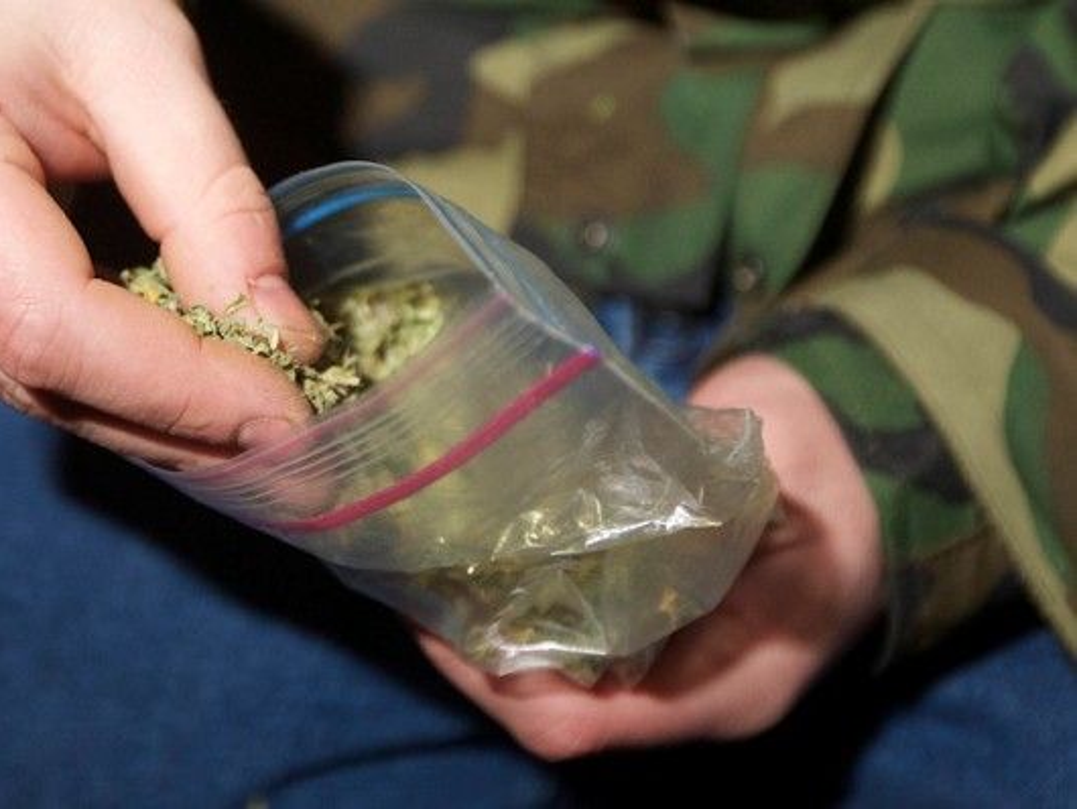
Please determine how far apart point (994, 421) and the clear plastic bag at (498, 450) are. Measure in centimeters. Return JSON. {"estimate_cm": 16.9}
Tell me how far it is between point (407, 59) and the jacket cuff at (899, 480). Measure in centimeters. Return JSON. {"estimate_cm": 19.6}
Please tell me the depth of the clear plastic bag at (498, 450) as seen from the camera. Measure in centimeters. Return JSON. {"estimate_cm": 49.4}
the depth at point (994, 421), in centimeters? Return JSON. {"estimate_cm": 60.3}
